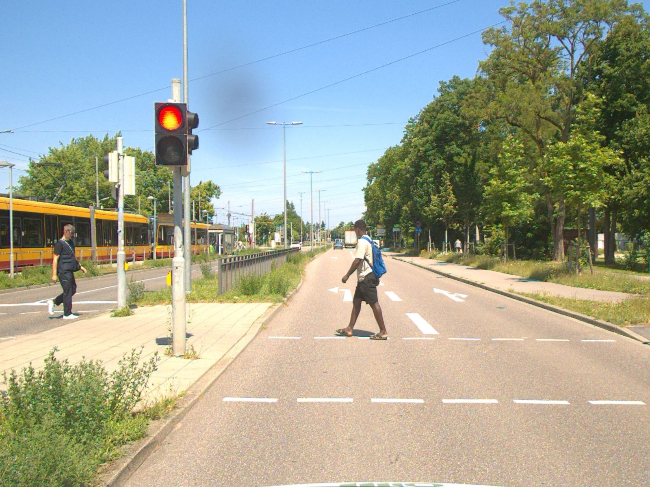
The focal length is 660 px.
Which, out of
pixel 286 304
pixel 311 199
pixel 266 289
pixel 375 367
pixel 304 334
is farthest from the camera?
pixel 311 199

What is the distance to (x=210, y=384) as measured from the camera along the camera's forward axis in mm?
6814

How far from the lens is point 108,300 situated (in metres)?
18.0

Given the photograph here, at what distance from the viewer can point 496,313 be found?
13854 mm

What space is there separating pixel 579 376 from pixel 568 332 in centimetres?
370

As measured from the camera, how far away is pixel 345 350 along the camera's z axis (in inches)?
358

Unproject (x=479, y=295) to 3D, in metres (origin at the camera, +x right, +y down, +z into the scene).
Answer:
(4.38, 1.40, 18.38)

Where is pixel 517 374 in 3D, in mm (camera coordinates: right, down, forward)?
(2218, 1445, 7474)

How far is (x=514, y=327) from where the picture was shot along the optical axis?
453 inches

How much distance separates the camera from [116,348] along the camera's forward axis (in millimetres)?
8678

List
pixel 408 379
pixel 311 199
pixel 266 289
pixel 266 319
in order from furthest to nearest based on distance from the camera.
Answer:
1. pixel 311 199
2. pixel 266 289
3. pixel 266 319
4. pixel 408 379

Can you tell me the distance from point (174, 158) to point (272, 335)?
12.1 ft

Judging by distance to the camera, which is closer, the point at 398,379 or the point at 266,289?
the point at 398,379

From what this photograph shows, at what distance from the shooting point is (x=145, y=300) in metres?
15.3

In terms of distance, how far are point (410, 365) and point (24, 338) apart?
19.0 feet

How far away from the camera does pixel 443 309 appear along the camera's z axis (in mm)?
14515

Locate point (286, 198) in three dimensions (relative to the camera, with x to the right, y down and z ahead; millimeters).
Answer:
(-2478, -2764, 42479)

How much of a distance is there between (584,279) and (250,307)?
11.5 meters

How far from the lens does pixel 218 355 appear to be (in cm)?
844

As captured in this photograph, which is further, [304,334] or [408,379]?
[304,334]

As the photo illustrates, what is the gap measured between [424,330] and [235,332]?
3142mm

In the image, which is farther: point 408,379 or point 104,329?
point 104,329

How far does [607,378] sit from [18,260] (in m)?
28.1
